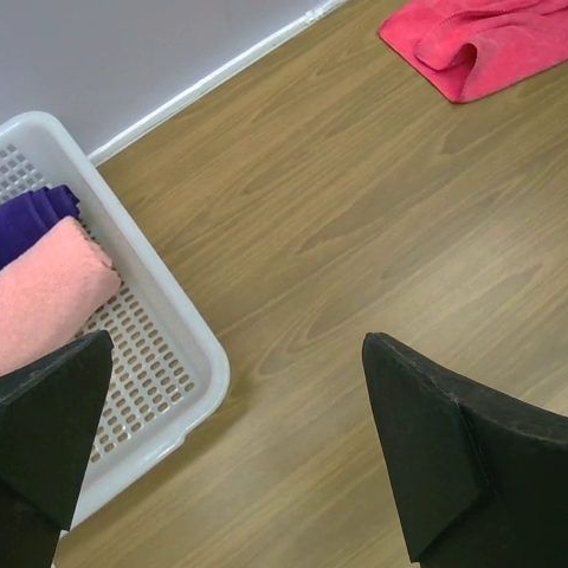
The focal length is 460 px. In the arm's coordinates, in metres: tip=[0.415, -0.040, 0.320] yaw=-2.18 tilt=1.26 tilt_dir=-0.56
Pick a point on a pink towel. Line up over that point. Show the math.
Pink towel: at (33, 307)
Where the gripper would land: (297, 422)
Error right in the picture ≈ -0.226 m
Error up in the picture ≈ 0.097 m
Picture right, in the arm's axes = (cos(yaw), sin(yaw)) = (cos(-2.18), sin(-2.18)) = (-0.572, -0.820)
Picture up, in the arm's axes = (-sin(yaw), cos(yaw)) = (0.820, -0.572)
Move = error right × picture right + error up × picture up = -0.226 × (-0.572, -0.820) + 0.097 × (0.820, -0.572) = (0.209, 0.130) m
New position = tip + move = (0.415, -0.040) + (0.209, 0.130) = (0.624, 0.090) m
Distance to move = √(0.209² + 0.130²) = 0.246 m
Lined up to begin with (within 0.02 m)? 0.246 ≥ 0.02, so no
